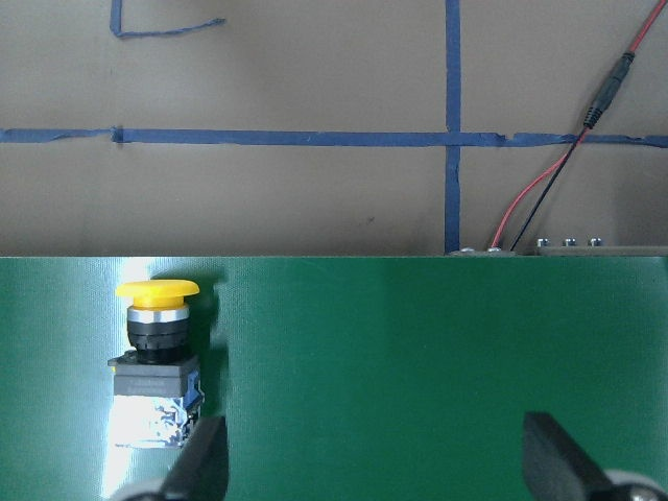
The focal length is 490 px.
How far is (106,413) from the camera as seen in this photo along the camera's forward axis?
26.1 cm

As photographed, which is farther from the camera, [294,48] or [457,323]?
[294,48]

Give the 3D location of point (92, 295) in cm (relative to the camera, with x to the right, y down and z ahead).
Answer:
(-13.4, 2.5, 26.7)

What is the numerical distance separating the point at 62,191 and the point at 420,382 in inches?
10.94

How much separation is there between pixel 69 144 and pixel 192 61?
107 mm

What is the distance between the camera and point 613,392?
0.253 m

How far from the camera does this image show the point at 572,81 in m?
0.338

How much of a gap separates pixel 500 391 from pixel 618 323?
72 millimetres

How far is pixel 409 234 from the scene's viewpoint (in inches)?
13.09

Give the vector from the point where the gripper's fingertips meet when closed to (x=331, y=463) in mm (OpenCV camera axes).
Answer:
(-14, 54, 93)

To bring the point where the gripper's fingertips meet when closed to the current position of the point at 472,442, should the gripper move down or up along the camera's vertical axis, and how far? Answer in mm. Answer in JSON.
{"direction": "down", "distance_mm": 42}

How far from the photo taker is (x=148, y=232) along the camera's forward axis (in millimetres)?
339

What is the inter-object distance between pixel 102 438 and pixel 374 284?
16.7cm

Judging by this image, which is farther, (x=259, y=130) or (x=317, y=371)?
(x=259, y=130)

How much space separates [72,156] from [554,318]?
333 mm

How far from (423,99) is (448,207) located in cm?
7.8

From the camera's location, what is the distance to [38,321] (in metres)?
0.266

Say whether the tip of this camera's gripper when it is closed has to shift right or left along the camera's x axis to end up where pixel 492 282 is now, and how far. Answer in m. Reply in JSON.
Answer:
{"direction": "right", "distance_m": 0.071}

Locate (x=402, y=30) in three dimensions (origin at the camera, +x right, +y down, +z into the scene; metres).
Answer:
(0.047, -0.157, 0.346)

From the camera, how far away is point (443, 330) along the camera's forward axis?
0.258 metres

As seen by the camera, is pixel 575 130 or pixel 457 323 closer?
pixel 457 323

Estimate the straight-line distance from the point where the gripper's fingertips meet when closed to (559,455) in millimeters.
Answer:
60

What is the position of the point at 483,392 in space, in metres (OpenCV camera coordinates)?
(0.077, 0.075, 0.255)

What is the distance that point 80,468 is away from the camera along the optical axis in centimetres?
25.7

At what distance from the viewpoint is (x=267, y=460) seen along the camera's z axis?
0.254 meters
